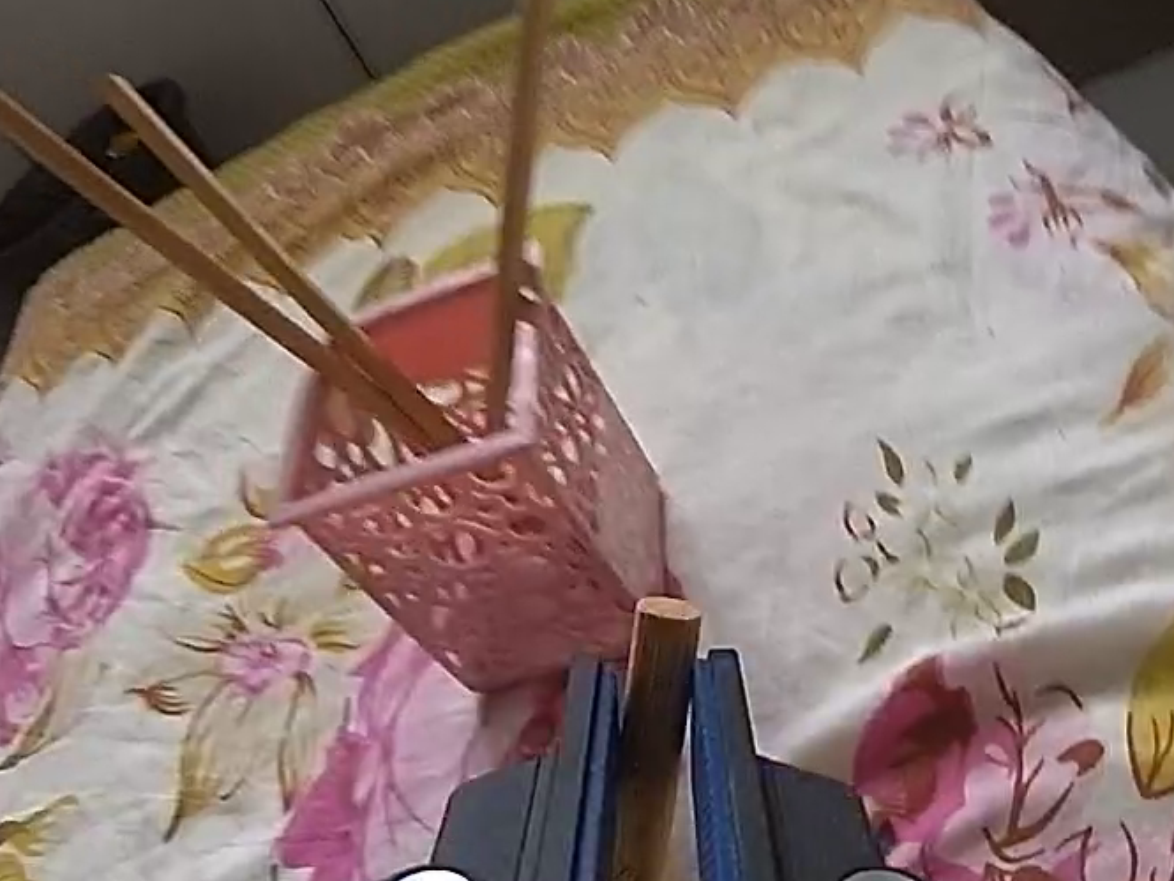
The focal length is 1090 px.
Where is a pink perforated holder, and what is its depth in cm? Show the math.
Location: (512, 551)
Edge pixels: (385, 610), (591, 361)
Span in the image = sqrt((591 - 385)^2 + (610 - 361)^2) = 323 px
True span ≈ 9.2 cm
Depth = focal length * true span / span in the image = 1090 * 9.2 / 323 = 31.0 cm
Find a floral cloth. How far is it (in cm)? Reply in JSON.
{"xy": [1061, 542], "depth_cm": 29.0}
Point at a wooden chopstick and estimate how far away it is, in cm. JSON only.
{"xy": [405, 392], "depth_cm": 31.0}
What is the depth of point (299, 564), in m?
0.406
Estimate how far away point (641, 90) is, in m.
0.532
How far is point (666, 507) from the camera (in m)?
0.358
